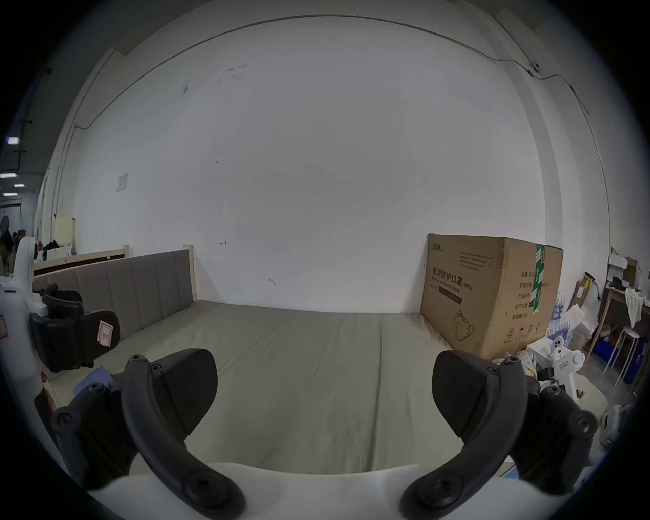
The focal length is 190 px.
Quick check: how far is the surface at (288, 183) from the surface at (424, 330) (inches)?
42
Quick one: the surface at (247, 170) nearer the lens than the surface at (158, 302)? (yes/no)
No.
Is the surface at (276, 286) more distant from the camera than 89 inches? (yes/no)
No.
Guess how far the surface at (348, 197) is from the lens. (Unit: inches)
40
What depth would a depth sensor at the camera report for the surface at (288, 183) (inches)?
41
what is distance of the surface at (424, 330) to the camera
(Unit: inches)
33
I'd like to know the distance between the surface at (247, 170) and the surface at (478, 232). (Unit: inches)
60
